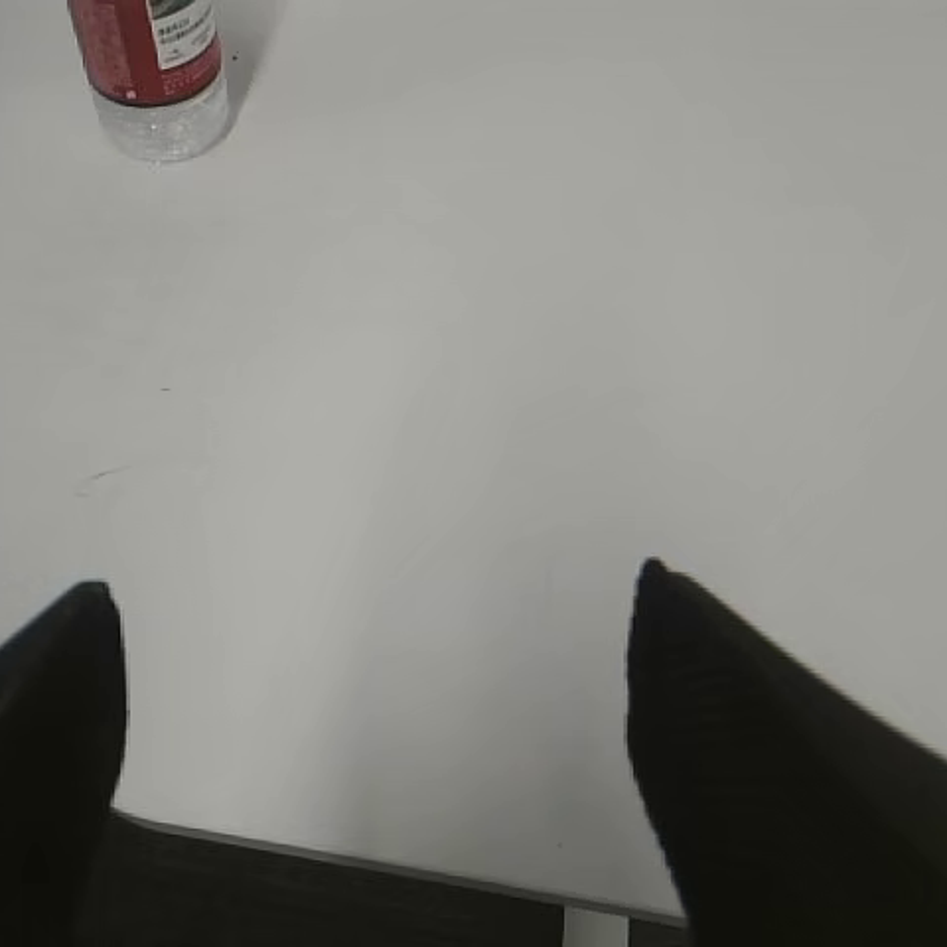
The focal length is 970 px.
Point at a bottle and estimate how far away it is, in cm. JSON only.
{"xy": [156, 70], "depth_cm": 43.4}
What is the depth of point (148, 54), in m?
0.43
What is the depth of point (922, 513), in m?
0.38
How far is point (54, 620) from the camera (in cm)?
10.6
